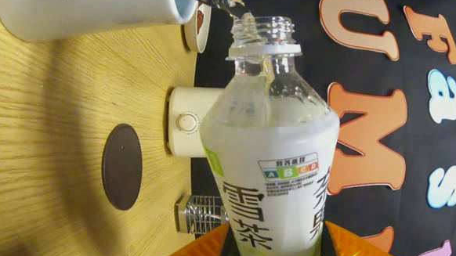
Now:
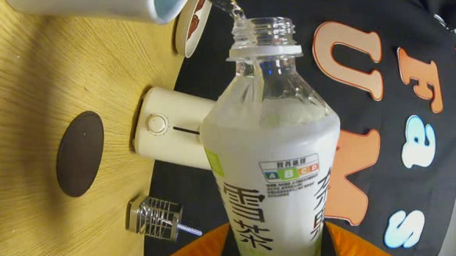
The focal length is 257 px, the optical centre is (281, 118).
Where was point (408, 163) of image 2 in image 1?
[437, 118]
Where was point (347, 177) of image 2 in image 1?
[380, 141]
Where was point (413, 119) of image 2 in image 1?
[433, 73]
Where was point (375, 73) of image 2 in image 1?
[387, 34]
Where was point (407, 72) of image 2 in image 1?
[418, 28]
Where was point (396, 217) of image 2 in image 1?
[435, 175]
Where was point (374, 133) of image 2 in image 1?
[398, 93]
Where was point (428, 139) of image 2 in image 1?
[453, 91]
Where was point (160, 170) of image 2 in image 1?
[197, 167]
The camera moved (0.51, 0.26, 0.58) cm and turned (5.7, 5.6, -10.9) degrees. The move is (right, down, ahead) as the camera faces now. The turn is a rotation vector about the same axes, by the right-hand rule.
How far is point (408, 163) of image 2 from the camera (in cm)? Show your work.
Same point in image 1: (437, 118)
Lens distortion: too large to triangulate
Depth ≈ 81.8 cm
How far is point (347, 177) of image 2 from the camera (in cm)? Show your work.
Same point in image 1: (380, 141)
Lens distortion: too large to triangulate
Depth ≈ 70.7 cm
